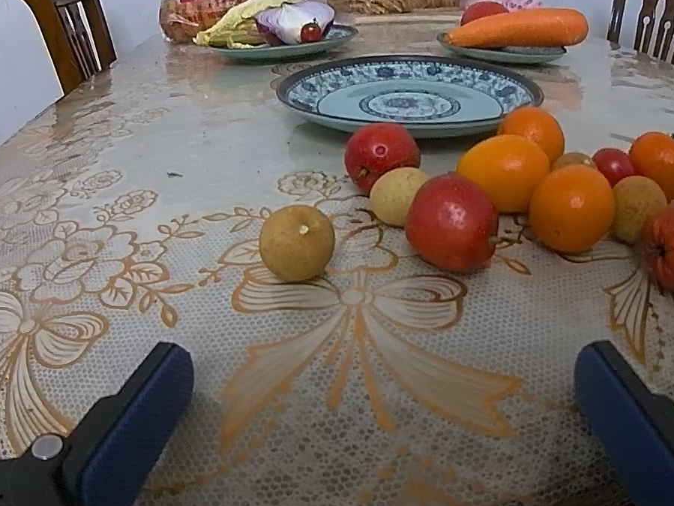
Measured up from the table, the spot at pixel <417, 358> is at 0.0 centimetres.
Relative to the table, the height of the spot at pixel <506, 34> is 3.2 centimetres.
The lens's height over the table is 9.7 centimetres.
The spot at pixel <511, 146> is 3.0 centimetres above the table.
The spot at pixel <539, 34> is 3.3 centimetres above the table.
